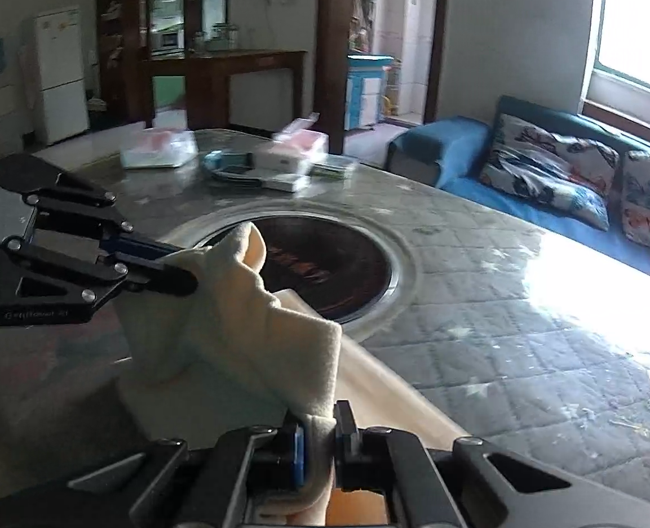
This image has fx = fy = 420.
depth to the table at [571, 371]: 33.5 centimeters
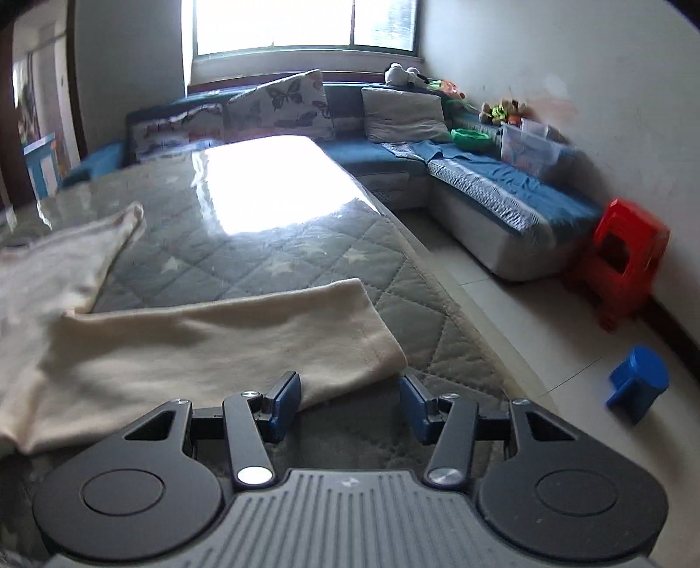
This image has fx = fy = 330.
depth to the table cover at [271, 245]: 26.8 centimeters
